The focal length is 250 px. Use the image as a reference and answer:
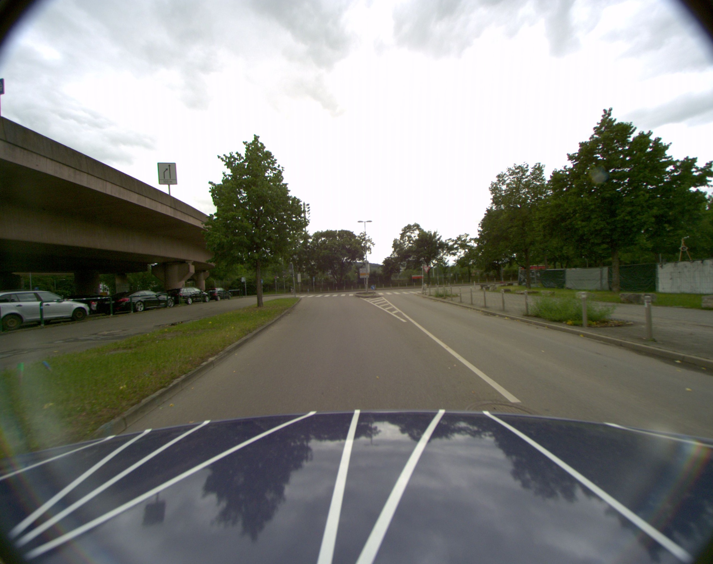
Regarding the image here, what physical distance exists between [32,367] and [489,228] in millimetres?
26218

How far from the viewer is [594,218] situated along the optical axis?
12887 mm

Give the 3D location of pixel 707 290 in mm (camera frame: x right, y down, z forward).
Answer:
(17723, 302, 12694)

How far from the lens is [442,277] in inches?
2334

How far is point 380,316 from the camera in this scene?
1215 cm

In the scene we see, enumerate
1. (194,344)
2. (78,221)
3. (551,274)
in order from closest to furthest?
(194,344)
(78,221)
(551,274)

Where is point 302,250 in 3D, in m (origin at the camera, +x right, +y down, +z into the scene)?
(-10.91, -6.68, 49.32)

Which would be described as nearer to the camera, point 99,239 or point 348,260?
point 99,239

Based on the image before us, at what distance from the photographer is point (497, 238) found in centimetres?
2327

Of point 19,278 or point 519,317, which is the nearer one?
point 519,317

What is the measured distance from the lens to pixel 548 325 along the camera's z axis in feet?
25.1

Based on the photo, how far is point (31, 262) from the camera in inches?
884

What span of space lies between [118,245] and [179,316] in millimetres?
10650

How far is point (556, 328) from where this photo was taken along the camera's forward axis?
749 cm

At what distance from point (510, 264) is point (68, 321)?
6204cm

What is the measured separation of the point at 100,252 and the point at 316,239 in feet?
120

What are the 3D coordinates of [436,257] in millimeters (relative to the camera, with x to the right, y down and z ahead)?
(16965, -5929, 53714)

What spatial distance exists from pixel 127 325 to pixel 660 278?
28.3 meters

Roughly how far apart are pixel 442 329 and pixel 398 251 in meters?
48.5

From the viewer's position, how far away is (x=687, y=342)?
215 inches

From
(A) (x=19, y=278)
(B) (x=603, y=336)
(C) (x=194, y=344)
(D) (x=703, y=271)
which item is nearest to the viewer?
(C) (x=194, y=344)

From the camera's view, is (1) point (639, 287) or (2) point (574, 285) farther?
(2) point (574, 285)

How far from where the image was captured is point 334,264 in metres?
51.3
